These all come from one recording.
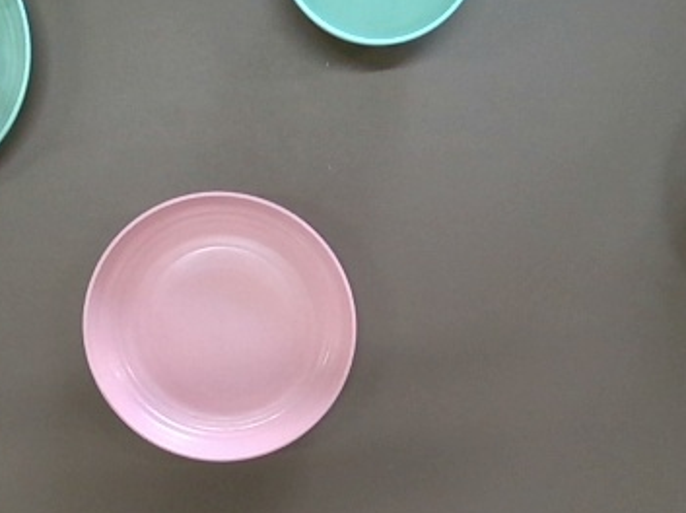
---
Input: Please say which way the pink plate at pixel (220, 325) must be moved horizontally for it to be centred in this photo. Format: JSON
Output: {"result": "right"}
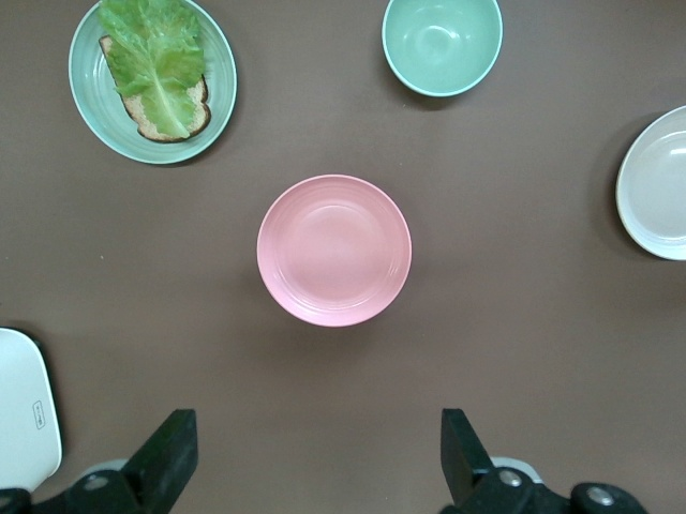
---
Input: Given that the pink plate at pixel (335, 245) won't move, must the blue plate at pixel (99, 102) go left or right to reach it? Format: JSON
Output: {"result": "right"}
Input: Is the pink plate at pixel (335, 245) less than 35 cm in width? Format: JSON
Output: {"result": true}
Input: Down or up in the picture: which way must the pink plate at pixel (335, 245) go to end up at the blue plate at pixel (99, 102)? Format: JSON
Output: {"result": "up"}
